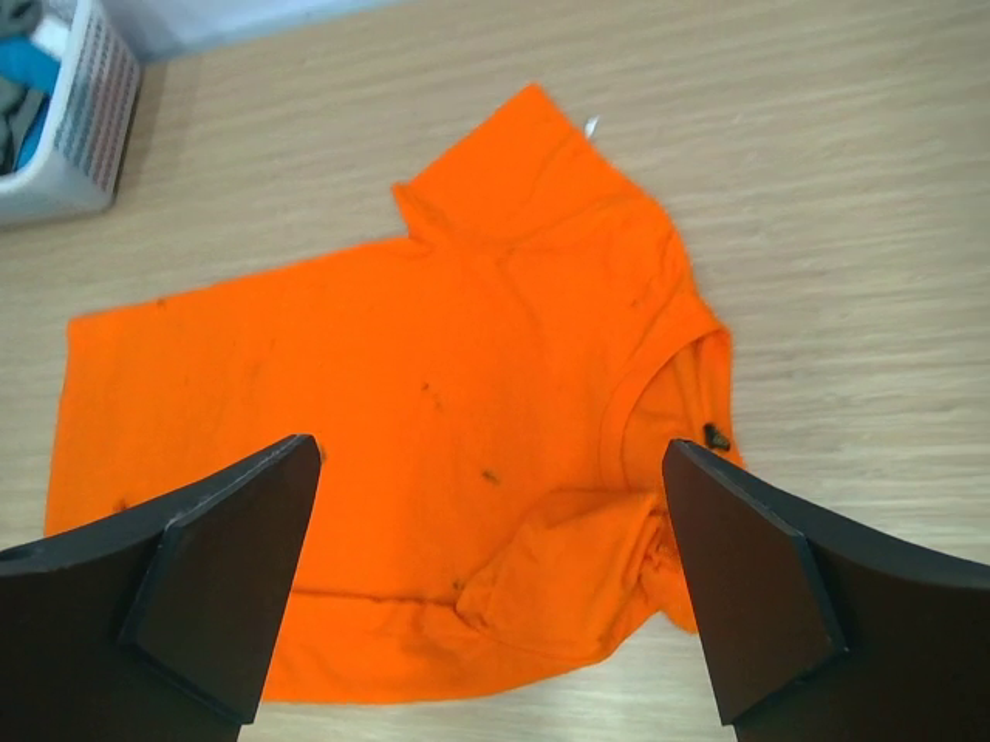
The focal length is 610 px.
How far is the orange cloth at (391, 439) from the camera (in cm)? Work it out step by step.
Actual size ~ 37.9 cm
Edge pixels: (301, 264), (517, 685)
Apparent size = sqrt((517 - 301)**2 + (685 - 264)**2) = 473 px
Depth = focal length * actual size / apparent size = 610 * 37.9 / 473 = 48.9 cm
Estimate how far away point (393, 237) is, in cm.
51.6
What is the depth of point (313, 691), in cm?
43.2
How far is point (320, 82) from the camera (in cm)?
58.6
